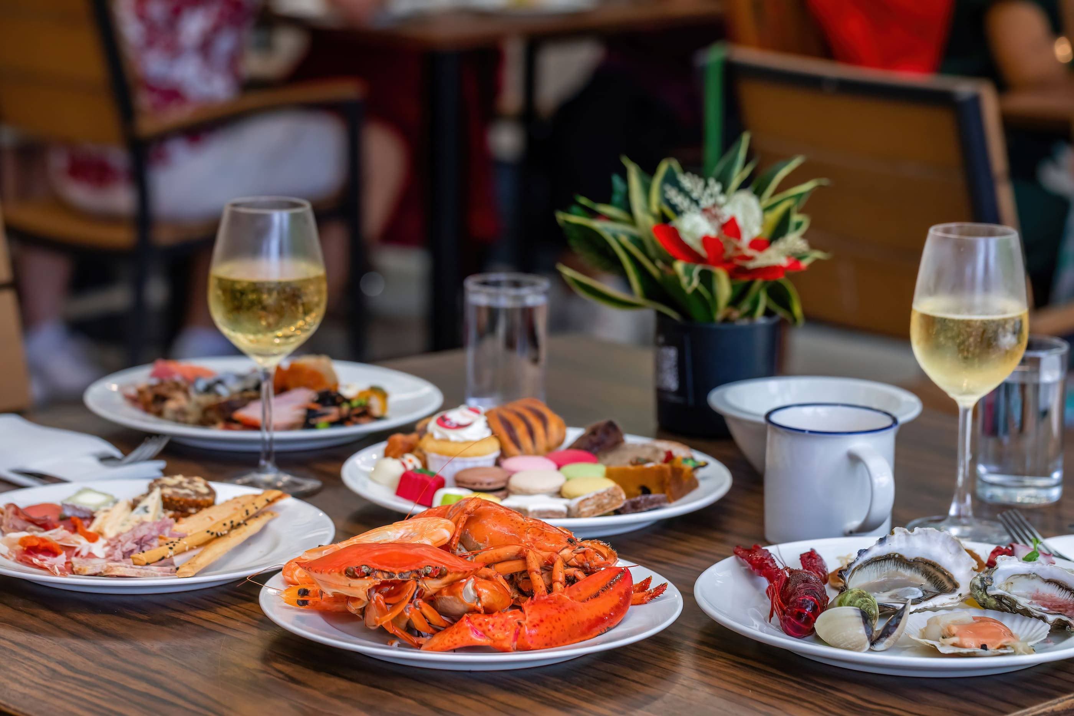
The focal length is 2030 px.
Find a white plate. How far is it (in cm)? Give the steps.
Position in the image: (469, 657)
Edge pixels: (270, 618), (676, 618)
Apparent size = 676 − 270 = 406 px
Actual size ≈ 24.5 cm
Distance = focal length × actual size / apparent size = 2030 × 24.5 / 406 = 122.5 cm
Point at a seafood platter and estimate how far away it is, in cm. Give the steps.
Position in the image: (469, 593)
Edge pixels: (263, 589), (679, 596)
Apparent size = √((679 − 263)² + (596 − 589)²) = 416 px
Actual size ≈ 24.9 cm
Distance = focal length × actual size / apparent size = 2030 × 24.9 / 416 = 121.5 cm
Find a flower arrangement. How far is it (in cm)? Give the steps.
Position in the image: (696, 240)
Edge pixels: (569, 242), (823, 253)
Apparent size = √((823 − 569)² + (253 − 242)²) = 254 px
Actual size ≈ 21.7 cm
Distance = focal length × actual size / apparent size = 2030 × 21.7 / 254 = 173.4 cm
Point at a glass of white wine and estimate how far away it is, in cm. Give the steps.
Position in the image: (968, 338)
Edge pixels: (963, 538), (972, 224)
Apparent size = √((972 − 963)² + (538 − 224)²) = 314 px
Actual size ≈ 22.2 cm
Distance = focal length × actual size / apparent size = 2030 × 22.2 / 314 = 143.5 cm
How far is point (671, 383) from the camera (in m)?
1.737
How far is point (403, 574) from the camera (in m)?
1.192
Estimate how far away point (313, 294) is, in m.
1.571
